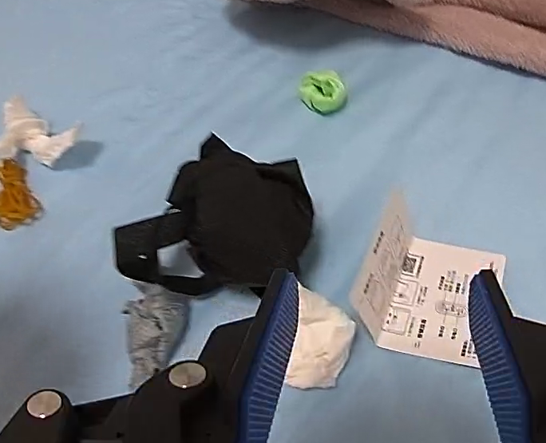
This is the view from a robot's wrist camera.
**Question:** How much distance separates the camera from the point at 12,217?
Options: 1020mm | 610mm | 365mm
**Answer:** 365mm

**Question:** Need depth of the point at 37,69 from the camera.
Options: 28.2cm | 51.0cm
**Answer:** 51.0cm

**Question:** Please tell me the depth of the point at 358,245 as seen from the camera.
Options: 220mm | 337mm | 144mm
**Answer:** 337mm

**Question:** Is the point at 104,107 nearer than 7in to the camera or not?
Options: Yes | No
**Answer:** No

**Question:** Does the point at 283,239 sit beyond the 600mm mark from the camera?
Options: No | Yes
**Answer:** No

